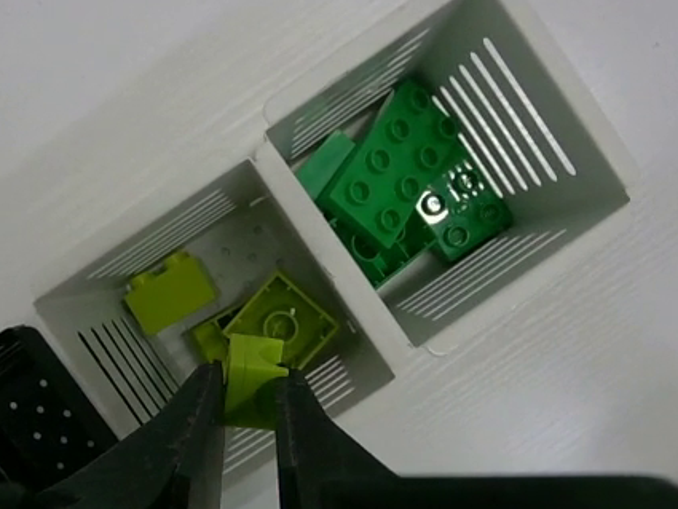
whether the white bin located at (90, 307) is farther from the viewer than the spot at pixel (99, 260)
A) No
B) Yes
B)
